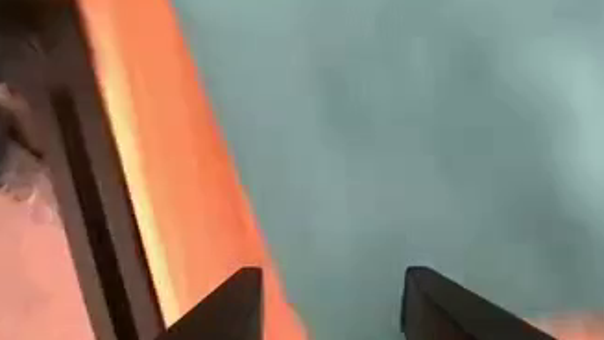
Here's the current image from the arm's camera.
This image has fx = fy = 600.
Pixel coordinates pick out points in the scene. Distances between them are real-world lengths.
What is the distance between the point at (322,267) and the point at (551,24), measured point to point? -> 7.0 cm
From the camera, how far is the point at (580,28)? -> 12.0 cm
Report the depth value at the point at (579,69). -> 12.1 cm
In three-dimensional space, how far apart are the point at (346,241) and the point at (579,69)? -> 5.9 cm
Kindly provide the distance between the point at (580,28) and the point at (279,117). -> 6.4 cm
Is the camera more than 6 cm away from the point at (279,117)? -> Yes
